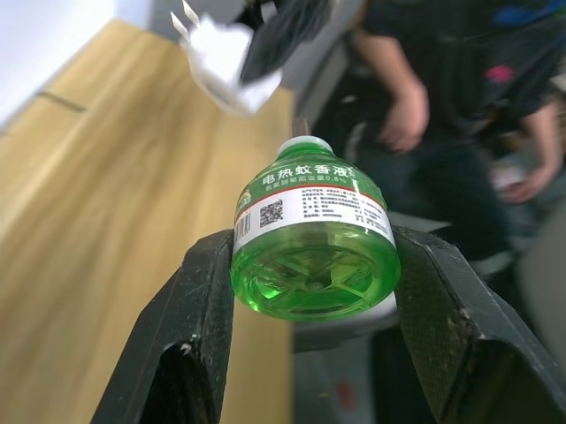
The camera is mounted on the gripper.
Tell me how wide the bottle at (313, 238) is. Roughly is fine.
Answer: 40 mm.
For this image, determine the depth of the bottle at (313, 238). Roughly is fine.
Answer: 76 mm.
